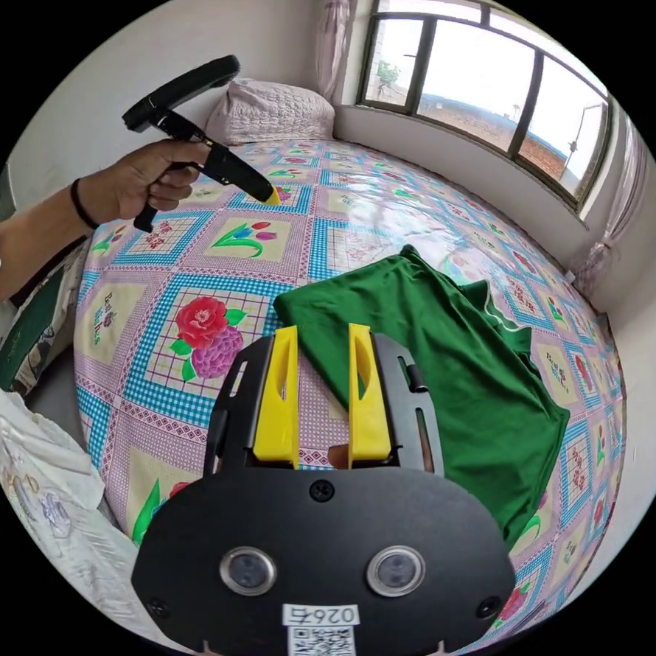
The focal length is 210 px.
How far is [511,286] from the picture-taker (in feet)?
1.627

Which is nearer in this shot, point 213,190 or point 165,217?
point 165,217

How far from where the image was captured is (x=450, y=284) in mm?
380

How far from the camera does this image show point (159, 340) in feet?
0.878

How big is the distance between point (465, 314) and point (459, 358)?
4.30 inches

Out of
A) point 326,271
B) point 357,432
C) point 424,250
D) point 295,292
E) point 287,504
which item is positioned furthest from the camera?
point 424,250

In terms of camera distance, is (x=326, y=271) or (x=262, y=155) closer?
(x=326, y=271)

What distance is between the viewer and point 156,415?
0.208 metres

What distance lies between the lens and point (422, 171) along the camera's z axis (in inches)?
46.97

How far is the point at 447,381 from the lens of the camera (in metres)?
0.282

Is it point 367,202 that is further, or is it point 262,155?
point 262,155

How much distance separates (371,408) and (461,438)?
267 millimetres

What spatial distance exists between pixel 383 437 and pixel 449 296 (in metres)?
0.388

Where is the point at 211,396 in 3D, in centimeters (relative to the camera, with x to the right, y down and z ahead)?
(-15.2, 8.8, 23.6)

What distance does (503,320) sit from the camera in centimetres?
39.4

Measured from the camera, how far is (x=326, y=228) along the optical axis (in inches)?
19.09

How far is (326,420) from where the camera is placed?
0.803ft

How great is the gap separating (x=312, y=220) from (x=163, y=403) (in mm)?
515

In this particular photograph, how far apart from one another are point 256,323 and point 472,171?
1781mm

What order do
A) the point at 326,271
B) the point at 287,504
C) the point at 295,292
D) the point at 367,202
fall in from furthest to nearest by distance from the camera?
1. the point at 367,202
2. the point at 326,271
3. the point at 295,292
4. the point at 287,504

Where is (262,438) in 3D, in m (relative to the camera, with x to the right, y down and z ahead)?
(-0.022, 0.038, 0.062)

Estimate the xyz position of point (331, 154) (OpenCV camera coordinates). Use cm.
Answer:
(2.0, -109.7, 104.3)

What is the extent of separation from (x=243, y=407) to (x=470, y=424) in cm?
32.0
